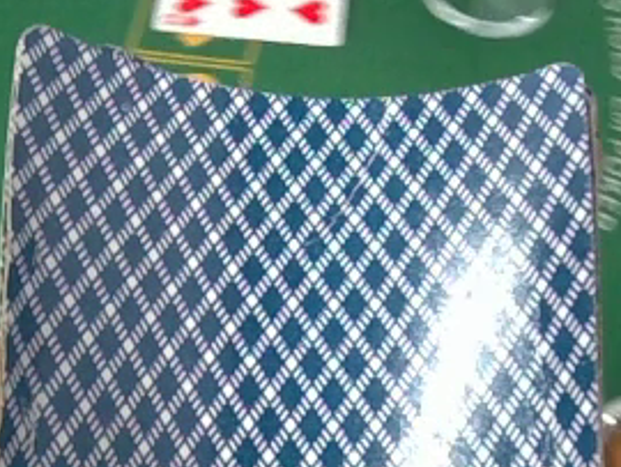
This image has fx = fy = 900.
1. Work out how far pixel x=106, y=332 is from the camera's viewpoint. Answer in centimetres. Just the number.
7.8
2. Any idea how far pixel x=24, y=394 is from pixel x=431, y=196, in centimetres? Just the number.
4.1
3. what is distance of pixel x=431, y=196 to the camera
Answer in centimetres. Just the number.
8.6
4. Depth reading at pixel x=417, y=272, in centimetres? Just the number.
8.3
5. Tell me how far into the scene pixel x=251, y=309 sits, measured from the camera. Answer in centimetres. Just the number.
8.0
6. I want to know how far pixel x=569, y=113 is from the camera. Answer in centimetres. Just the number.
8.9
7. For this image, determine the depth of pixel x=24, y=394. Answer in centimetres. Just the number.
7.4
8. At what distance from the camera does pixel x=70, y=235 appear, in centimetres? Just the number.
8.0
